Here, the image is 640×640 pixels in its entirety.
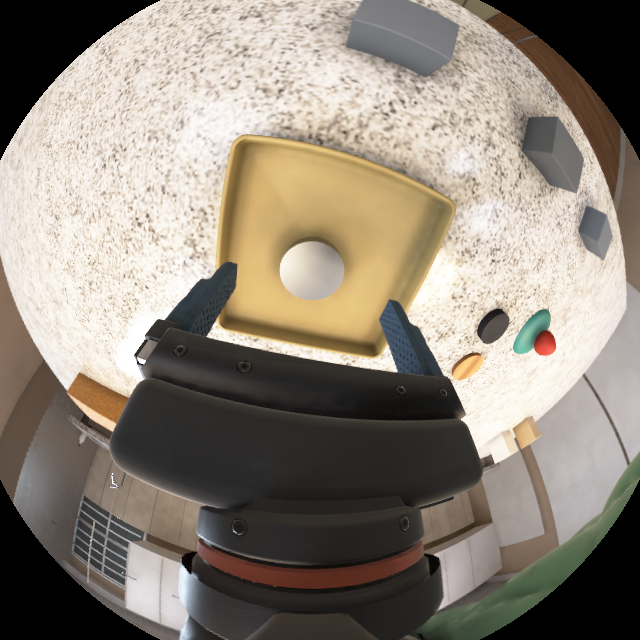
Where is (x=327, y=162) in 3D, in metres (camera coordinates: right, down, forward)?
(0.006, -0.135, 0.150)

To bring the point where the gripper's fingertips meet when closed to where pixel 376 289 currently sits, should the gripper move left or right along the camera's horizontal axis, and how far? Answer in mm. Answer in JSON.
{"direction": "right", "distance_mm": 66}

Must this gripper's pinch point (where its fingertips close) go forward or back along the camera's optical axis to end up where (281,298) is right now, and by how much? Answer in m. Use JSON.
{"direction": "forward", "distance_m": 0.081}

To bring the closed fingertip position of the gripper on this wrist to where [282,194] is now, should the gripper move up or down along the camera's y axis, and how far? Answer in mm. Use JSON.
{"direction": "up", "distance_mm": 92}

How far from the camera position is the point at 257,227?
185 millimetres

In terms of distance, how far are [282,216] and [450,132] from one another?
190 millimetres

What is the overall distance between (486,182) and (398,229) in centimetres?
12.6

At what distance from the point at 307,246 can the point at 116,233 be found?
0.250 metres

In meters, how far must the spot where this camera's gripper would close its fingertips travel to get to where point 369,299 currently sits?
0.103

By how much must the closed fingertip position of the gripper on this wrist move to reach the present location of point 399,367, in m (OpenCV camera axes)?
(0.053, 0.048, -0.030)

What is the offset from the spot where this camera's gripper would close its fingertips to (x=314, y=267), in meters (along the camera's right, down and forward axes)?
(0.000, -0.028, 0.041)

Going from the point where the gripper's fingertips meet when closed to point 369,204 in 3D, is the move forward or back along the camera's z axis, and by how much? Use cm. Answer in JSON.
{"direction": "forward", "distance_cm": 2.2}

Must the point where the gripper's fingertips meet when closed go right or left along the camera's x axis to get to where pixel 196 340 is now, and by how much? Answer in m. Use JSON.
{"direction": "left", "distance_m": 0.034}

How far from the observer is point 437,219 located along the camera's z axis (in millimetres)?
173

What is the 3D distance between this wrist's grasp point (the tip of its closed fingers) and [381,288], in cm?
10.5

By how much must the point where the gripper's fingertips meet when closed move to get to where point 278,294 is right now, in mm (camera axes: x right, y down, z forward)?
(-40, -8, 78)

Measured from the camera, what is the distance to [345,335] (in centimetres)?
26.6

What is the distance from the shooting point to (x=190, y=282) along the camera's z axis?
0.220 m

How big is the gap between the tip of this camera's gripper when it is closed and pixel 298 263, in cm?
5.2

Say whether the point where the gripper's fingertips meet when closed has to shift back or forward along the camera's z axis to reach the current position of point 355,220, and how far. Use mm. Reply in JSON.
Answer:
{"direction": "forward", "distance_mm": 32}
